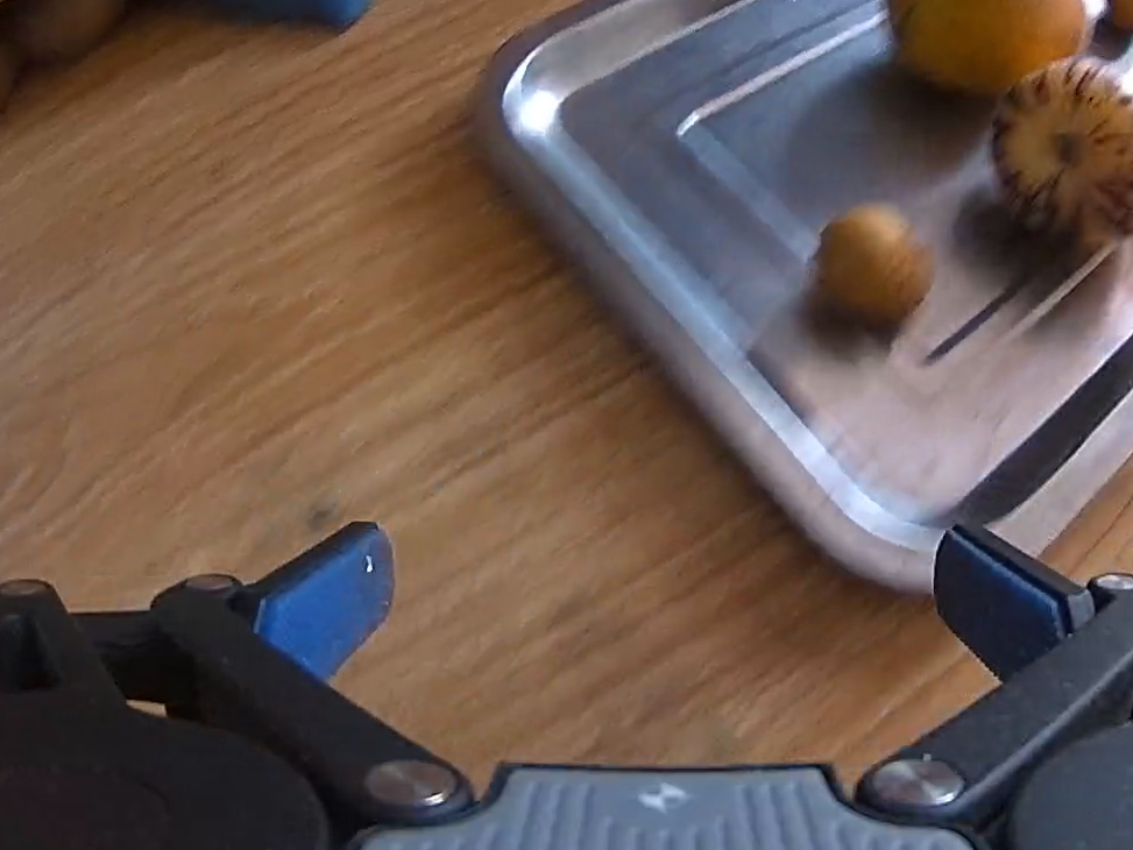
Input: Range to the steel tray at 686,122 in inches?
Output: About 9.9 inches.
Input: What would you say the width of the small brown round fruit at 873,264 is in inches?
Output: About 1.2 inches.
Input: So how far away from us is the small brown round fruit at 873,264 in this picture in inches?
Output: About 7.9 inches.
